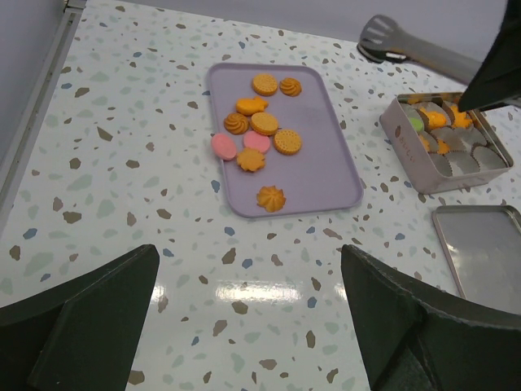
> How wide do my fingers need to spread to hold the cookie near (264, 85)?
4 cm
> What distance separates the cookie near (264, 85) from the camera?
57 cm
